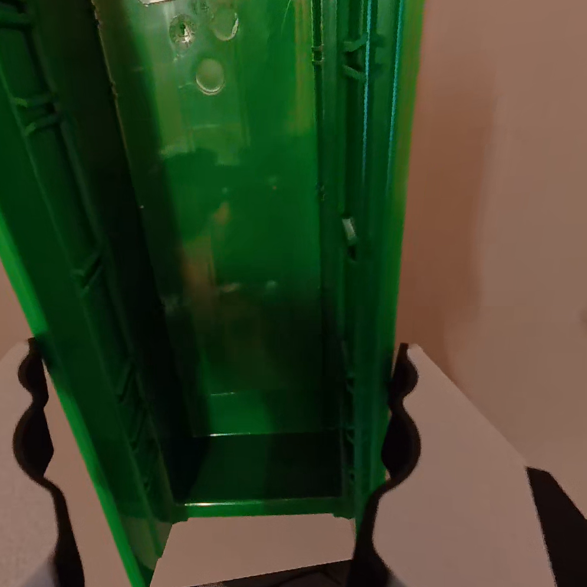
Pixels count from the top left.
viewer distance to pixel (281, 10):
17.4 centimeters
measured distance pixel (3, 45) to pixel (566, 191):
23.3 centimeters
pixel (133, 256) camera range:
18.4 centimeters
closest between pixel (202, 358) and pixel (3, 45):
Pixel (3, 45)
